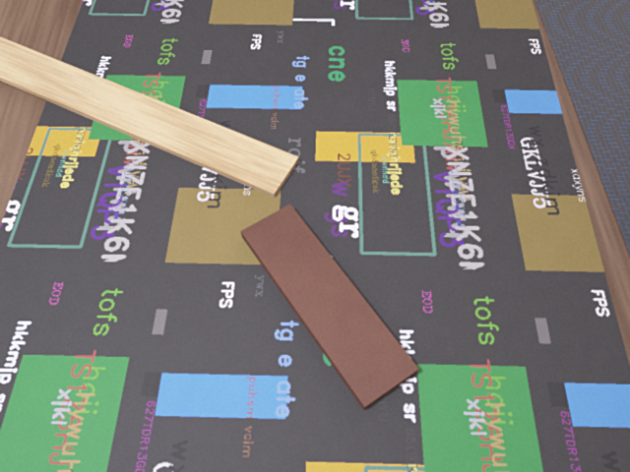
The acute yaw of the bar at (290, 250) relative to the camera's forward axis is 34 degrees.
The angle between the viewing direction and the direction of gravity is 31 degrees.
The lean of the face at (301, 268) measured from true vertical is 90 degrees.
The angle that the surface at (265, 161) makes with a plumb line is 90 degrees.
